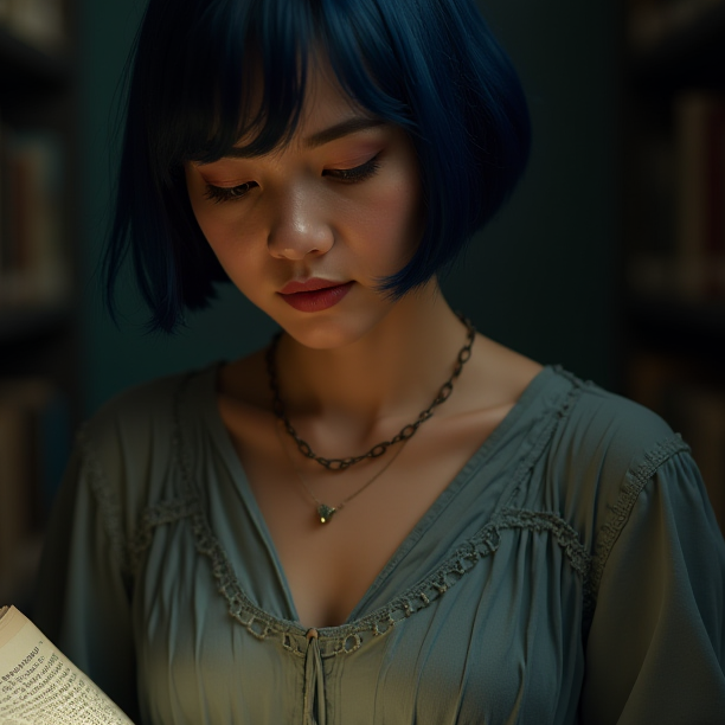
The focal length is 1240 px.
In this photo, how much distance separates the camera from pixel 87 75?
2.47m

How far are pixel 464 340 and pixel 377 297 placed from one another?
20 cm

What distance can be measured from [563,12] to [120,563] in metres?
1.62

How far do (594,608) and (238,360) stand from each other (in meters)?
0.47

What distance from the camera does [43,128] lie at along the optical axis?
8.06ft

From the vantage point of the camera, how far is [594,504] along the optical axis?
3.50ft

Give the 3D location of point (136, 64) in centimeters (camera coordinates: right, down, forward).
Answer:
(-20, -26, 109)

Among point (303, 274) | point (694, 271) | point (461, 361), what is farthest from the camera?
point (694, 271)

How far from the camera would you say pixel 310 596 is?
3.60 ft

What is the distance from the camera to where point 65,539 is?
121cm

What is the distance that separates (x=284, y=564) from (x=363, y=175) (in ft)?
1.17

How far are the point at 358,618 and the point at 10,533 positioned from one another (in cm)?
132

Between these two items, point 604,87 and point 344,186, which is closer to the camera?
point 344,186

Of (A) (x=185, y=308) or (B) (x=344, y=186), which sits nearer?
(B) (x=344, y=186)

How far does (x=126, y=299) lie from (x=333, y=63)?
1.52 meters

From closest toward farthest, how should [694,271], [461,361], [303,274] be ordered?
1. [303,274]
2. [461,361]
3. [694,271]

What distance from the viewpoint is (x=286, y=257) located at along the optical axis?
1.01 m

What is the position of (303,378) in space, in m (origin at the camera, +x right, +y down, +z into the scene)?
(-0.06, 0.02, 1.26)

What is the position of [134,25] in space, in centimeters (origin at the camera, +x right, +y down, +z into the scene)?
(-44, -66, 243)

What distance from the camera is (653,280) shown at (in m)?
2.41

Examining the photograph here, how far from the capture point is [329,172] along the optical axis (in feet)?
3.34

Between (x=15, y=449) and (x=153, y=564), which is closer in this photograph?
(x=153, y=564)

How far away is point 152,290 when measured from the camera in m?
1.21
